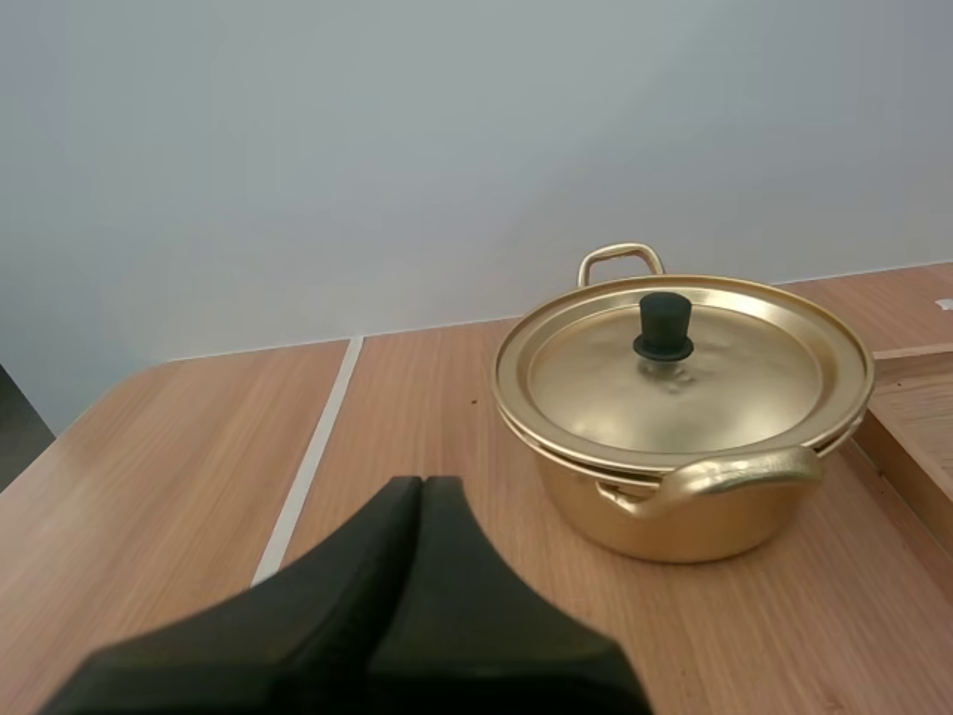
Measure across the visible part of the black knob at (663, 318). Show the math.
True span: about 3.1 cm
Edges: (663, 292), (663, 361)
Span in the image = 361 - 292 = 69 px
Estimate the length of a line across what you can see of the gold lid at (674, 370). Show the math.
True span: about 16.6 cm
Edges: (498, 400), (858, 340)
Span in the image = sqrt((858 - 498)^2 + (400 - 340)^2) = 365 px
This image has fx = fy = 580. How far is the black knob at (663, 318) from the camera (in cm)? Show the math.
Depth = focal length * true span / span in the image = 580 * 3.1 / 69 = 26.1 cm
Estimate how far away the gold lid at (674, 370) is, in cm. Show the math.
Depth = focal length * true span / span in the image = 580 * 16.6 / 365 = 26.4 cm
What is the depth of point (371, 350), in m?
0.474
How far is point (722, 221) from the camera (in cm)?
44.8
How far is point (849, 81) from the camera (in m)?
0.395
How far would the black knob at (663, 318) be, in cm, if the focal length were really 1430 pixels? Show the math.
Depth = focal length * true span / span in the image = 1430 * 3.1 / 69 = 64.2 cm
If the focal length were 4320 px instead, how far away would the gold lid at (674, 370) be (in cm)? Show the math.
Depth = focal length * true span / span in the image = 4320 * 16.6 / 365 = 196.5 cm
